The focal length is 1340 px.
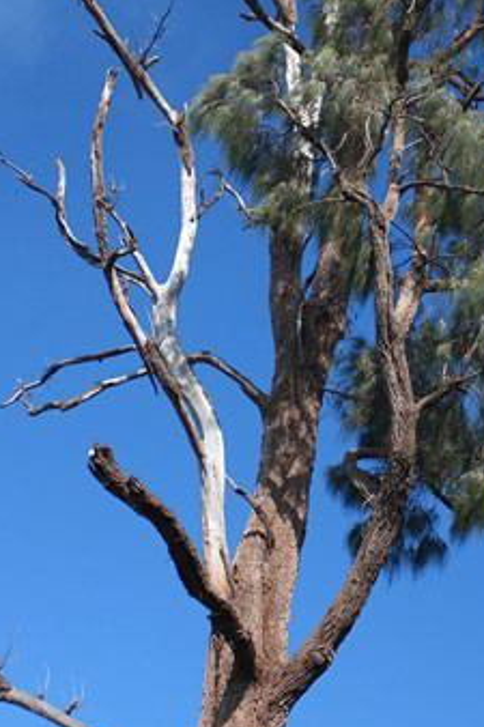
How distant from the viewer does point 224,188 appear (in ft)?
26.1

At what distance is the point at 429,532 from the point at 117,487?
302 cm

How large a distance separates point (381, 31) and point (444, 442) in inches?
107

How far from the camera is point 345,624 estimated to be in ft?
20.8

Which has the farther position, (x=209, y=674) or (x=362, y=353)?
(x=362, y=353)

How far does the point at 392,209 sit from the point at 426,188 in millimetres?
906

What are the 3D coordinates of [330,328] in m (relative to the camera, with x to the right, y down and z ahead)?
(0.53, -0.21, 8.00)

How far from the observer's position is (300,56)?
8.75 m

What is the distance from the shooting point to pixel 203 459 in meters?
7.04

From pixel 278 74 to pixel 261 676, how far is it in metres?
4.20

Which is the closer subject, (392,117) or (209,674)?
(209,674)

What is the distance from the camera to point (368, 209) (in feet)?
22.7

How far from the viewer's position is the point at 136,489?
19.0 ft

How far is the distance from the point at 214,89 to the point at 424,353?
221 cm

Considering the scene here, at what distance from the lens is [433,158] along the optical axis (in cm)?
824

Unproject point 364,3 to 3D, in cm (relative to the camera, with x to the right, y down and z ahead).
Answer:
(79, -231, 857)

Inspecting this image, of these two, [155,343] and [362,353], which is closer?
[155,343]

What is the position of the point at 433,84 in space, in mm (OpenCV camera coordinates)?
(1214, -1765, 8455)

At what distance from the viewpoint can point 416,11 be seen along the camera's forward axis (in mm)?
8432

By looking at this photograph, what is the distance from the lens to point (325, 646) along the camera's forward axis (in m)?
6.32

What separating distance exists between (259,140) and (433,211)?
1216 mm
